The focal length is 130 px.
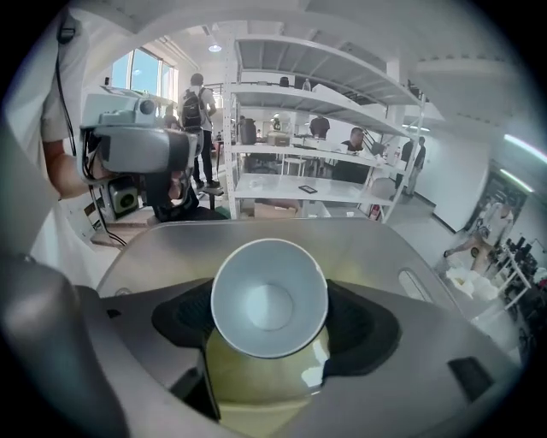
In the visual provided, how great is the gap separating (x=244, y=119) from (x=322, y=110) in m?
0.823

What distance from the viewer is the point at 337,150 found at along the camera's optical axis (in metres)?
1.056

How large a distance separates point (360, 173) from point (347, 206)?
0.625 meters

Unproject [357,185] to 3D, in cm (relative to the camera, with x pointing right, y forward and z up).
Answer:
(130.2, 170.8, 49.2)

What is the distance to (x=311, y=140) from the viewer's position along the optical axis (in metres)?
1.009

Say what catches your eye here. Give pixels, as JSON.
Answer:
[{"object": "basket", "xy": [368, 244]}, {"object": "cup", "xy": [269, 295]}]

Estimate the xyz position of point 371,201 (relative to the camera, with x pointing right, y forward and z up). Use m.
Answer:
(1.168, 1.283, 0.190)

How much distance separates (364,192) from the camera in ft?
4.768

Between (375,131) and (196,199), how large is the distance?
8.357 ft

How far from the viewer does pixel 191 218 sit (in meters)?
1.242

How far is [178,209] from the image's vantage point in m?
1.185

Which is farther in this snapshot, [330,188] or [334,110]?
[330,188]

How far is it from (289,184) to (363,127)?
139.2cm

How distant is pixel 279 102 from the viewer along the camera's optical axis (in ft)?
3.194

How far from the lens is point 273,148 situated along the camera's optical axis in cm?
90.0

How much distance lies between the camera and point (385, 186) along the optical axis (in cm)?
123.9

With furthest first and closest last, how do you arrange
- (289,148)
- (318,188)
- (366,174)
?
(366,174) > (318,188) > (289,148)
